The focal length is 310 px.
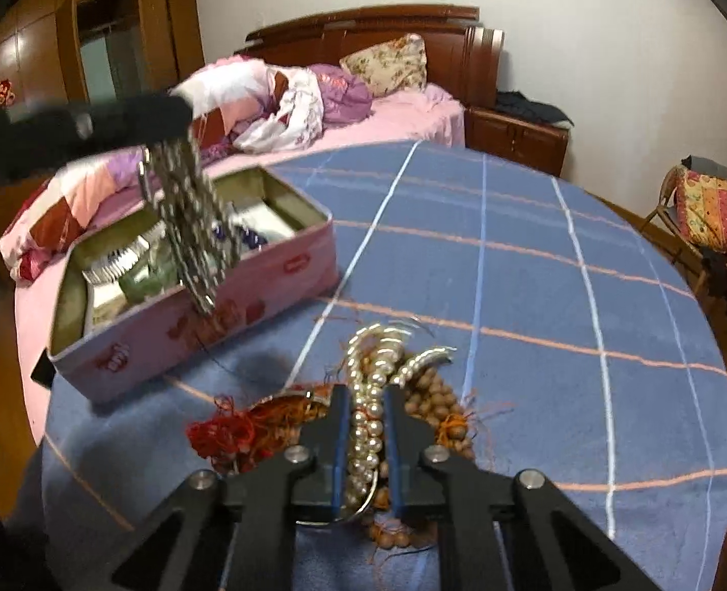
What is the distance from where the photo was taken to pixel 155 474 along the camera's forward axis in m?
0.11

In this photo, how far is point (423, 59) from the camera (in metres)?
1.29

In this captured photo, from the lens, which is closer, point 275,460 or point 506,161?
point 275,460

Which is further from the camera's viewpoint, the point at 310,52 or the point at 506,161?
the point at 310,52

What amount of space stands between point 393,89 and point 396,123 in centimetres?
44.3

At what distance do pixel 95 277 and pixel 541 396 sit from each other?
301 millimetres

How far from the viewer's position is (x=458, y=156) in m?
0.36

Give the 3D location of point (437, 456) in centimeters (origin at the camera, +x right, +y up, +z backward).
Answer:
(2.0, -4.2, -7.2)

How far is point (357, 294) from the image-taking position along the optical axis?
206mm

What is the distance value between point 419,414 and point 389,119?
4.012ft

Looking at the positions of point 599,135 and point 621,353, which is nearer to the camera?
point 621,353

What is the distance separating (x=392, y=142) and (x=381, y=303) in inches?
11.30

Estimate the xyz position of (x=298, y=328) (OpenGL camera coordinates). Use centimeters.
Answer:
(-4.0, -2.0, -18.8)

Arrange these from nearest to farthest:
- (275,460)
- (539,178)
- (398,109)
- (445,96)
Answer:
(275,460) → (539,178) → (398,109) → (445,96)

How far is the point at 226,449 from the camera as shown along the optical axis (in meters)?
0.11

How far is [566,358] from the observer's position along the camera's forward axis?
0.523 feet

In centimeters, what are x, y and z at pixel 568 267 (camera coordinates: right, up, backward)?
(16.7, 2.5, -21.5)

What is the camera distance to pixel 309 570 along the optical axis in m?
0.09

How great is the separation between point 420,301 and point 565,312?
4.13 inches

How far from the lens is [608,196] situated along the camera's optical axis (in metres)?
1.43

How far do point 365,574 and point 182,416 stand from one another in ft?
0.41

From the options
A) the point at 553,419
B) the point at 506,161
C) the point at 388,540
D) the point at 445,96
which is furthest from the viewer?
the point at 445,96

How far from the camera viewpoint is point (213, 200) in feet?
0.36
